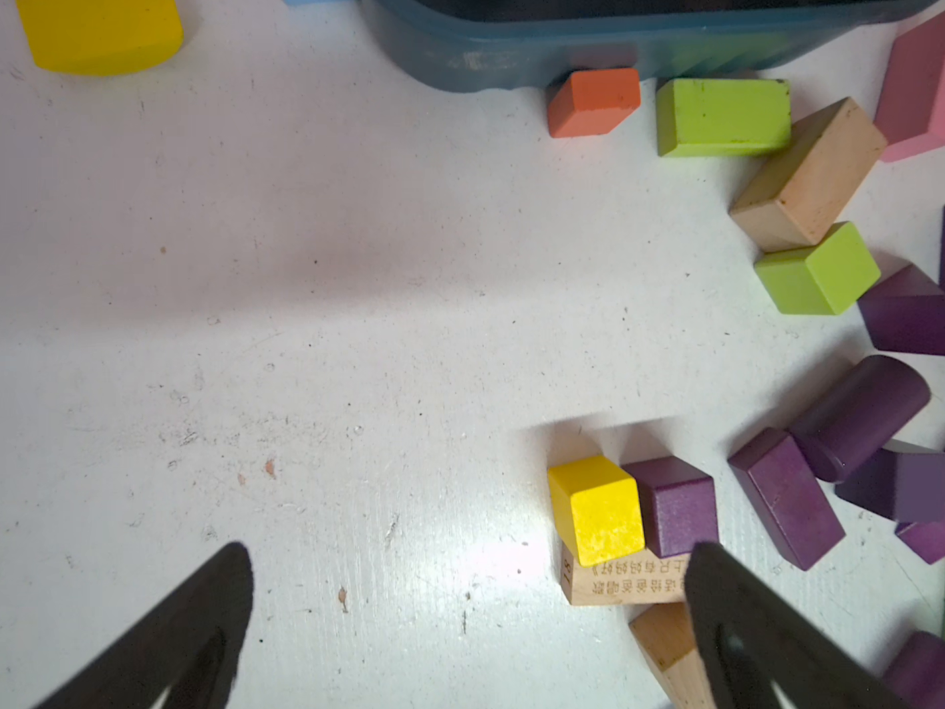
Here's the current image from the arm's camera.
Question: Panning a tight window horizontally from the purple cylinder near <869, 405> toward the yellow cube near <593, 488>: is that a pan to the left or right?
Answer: left

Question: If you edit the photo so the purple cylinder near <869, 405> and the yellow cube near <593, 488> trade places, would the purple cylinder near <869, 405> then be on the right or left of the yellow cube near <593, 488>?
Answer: left

